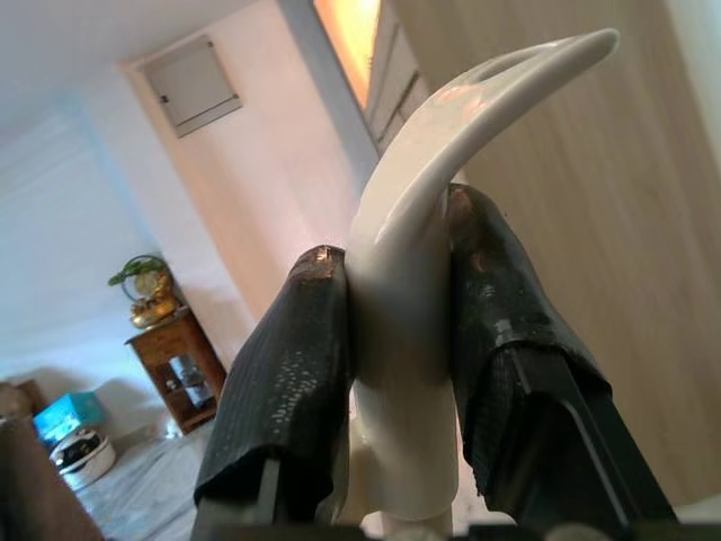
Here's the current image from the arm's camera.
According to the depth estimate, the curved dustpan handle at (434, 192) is 0.07 meters from the camera.
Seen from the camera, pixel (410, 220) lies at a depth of 0.07 meters.
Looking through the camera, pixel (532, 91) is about 0.06 meters away.
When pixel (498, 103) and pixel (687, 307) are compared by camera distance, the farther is pixel (687, 307).
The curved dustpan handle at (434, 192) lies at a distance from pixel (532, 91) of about 0.02 meters.
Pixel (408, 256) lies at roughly 0.07 meters from the camera.
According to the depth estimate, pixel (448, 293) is 0.07 meters from the camera.
